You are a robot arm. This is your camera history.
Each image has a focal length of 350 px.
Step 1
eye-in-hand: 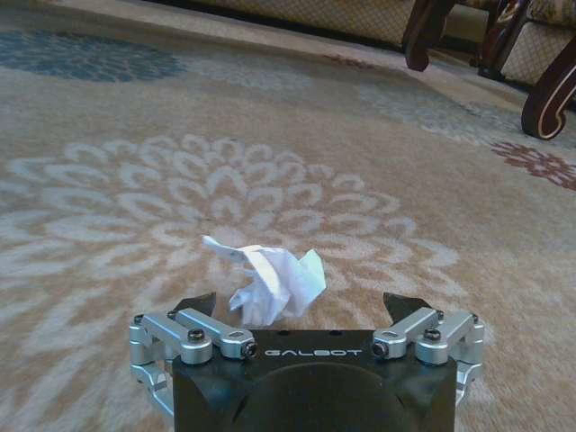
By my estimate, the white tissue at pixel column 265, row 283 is 0.224 m from the camera.
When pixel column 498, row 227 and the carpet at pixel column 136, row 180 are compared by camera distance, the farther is pixel column 498, row 227.
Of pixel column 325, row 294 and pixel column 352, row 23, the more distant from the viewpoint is pixel column 352, row 23.
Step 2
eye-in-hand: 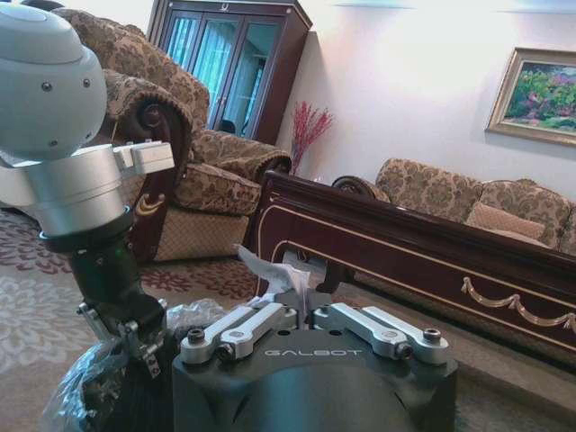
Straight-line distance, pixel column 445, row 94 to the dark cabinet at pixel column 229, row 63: 1.967 m.
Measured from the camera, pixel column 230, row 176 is 1.575 m away.
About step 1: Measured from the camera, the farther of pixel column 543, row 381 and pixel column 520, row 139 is pixel column 520, row 139.
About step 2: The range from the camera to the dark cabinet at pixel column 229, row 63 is 3.372 m.
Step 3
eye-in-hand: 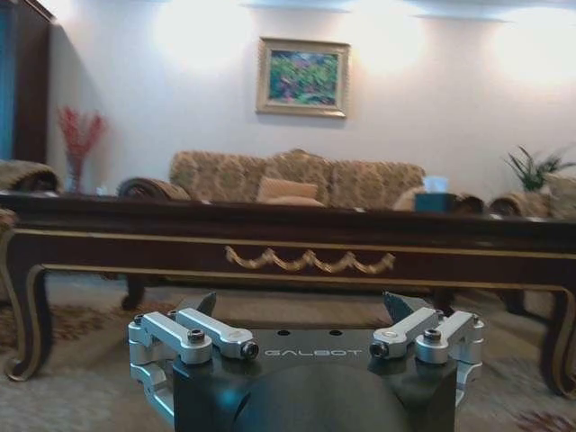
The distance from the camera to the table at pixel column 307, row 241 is 0.961 m.
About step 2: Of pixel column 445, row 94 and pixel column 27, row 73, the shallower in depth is pixel column 27, row 73.
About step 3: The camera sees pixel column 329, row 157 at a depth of 3.100 m.
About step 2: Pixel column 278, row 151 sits 1.925 m from the camera.
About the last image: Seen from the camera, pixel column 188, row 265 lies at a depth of 0.958 m.
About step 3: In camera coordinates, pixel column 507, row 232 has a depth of 0.968 m.
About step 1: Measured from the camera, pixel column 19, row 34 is 0.723 m away.
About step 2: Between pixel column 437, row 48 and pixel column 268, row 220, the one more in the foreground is pixel column 268, row 220.
